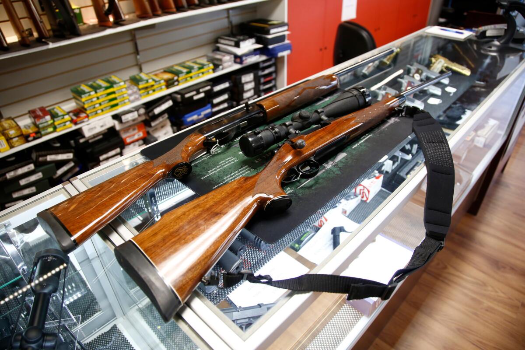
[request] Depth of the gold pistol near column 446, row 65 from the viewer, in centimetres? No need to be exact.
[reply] 187cm, roughly.
